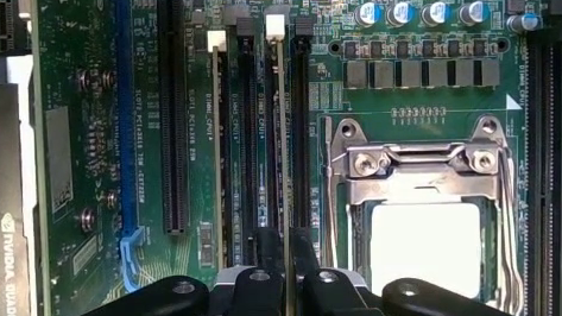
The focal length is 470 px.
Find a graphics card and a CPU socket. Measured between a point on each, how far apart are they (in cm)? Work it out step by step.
Graphics card: at (10, 212), depth ≈ 11.3 cm
CPU socket: at (420, 225), depth ≈ 17.9 cm
Difference across the image ≈ 12.6 cm
Depth difference = 17.9 - 11.3 = 6.6 cm
Total distance = √(difference across the image² + depth difference²) = √(12.6² + 6.6²) = 14.2 cm
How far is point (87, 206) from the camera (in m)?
0.139
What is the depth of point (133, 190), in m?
0.182
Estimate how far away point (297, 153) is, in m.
0.181
